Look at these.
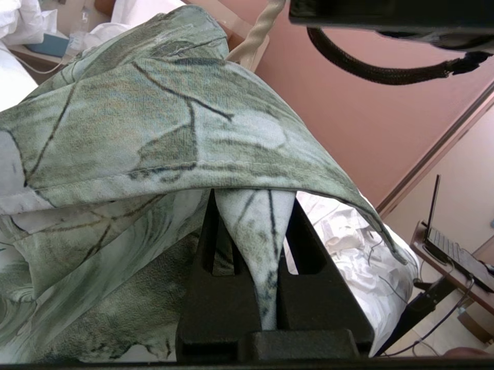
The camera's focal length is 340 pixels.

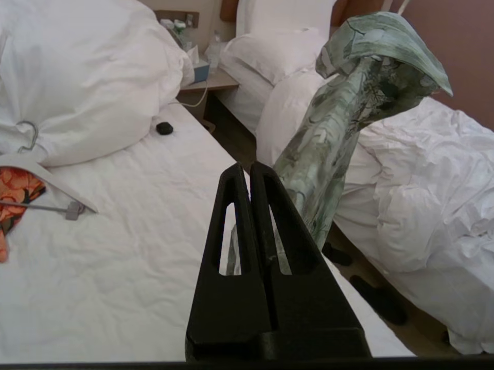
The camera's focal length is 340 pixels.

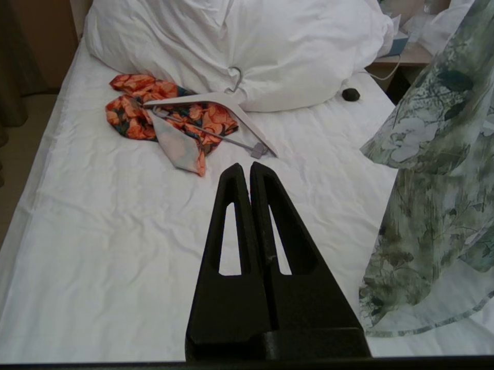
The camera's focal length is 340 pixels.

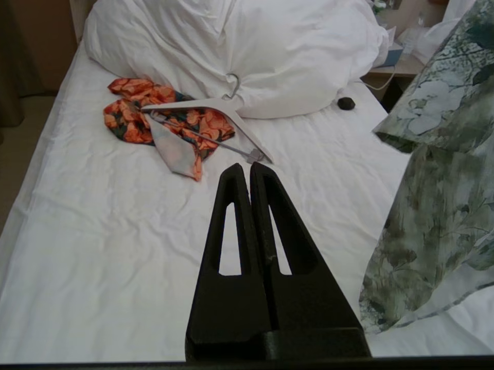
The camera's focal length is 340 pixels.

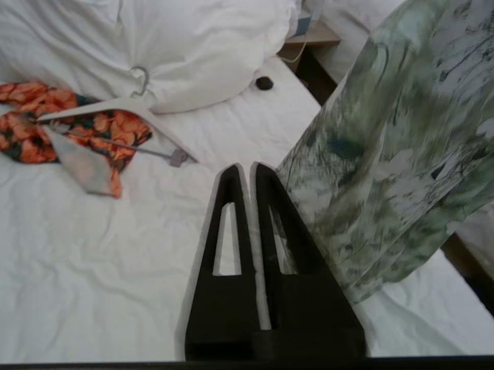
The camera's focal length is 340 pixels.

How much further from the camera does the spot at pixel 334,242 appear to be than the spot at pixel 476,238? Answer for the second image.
about 0.59 m
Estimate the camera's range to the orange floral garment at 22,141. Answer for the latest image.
about 0.76 m
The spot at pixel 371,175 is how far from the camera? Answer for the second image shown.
about 1.29 m
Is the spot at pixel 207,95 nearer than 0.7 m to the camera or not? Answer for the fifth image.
no
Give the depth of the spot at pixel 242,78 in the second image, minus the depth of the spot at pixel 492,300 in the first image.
0.78 m
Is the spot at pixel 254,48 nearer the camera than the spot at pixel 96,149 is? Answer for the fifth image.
no
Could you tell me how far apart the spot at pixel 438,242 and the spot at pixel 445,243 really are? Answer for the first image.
about 0.06 m
